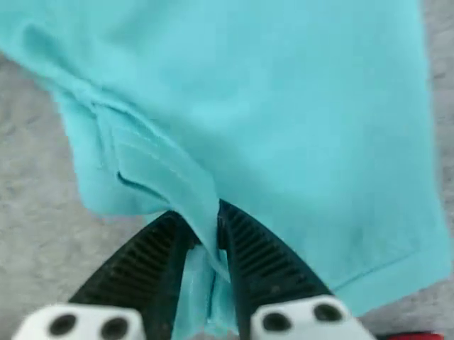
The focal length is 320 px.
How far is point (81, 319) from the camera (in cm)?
7.2
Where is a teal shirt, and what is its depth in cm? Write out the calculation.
Position in the image: (284, 106)
Edge pixels: (74, 157), (435, 157)
Apparent span = 435 - 74 = 361 px
Real span ≈ 16.3 cm
Distance from the camera = focal length · real span / apparent span = 320 · 16.3 / 361 = 14.4 cm
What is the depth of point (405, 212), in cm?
15.4
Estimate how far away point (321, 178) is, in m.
0.147
